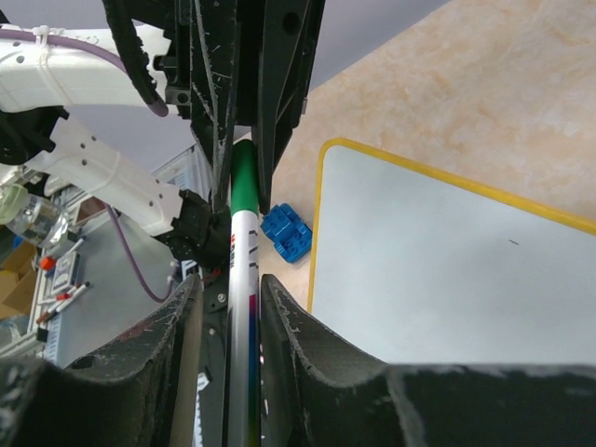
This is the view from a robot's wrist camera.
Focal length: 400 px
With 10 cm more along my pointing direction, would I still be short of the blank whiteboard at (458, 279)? nope
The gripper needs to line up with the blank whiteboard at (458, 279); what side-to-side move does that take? right 0.160 m
